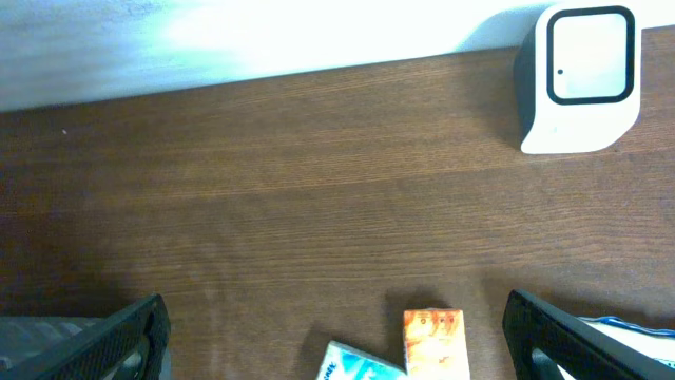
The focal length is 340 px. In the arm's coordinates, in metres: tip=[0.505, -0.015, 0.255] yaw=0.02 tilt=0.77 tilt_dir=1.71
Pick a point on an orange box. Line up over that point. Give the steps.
Orange box: at (437, 358)
Spot straight below the gripper: (367, 303)
Offset right in the image ≈ 0.062 m
Offset up in the image ≈ -0.045 m
Image right, in the arm's axes = (cos(yaw), sin(yaw)) = (cos(0.02), sin(0.02)) = (1.000, 0.020)
Image up, in the arm's axes = (-sin(yaw), cos(yaw)) = (-0.020, 1.000)
Move = offset right × image right + offset up × image up = 0.062 × (1.000, 0.020) + (-0.045) × (-0.020, 1.000) = (0.063, -0.044) m
Target = tip + move = (0.505, -0.015) + (0.063, -0.044) = (0.568, -0.059) m
Distance to move = √(0.063² + (-0.044)²) = 0.077 m
Lined up already (within 0.02 m)? 0.077 ≥ 0.02, so no
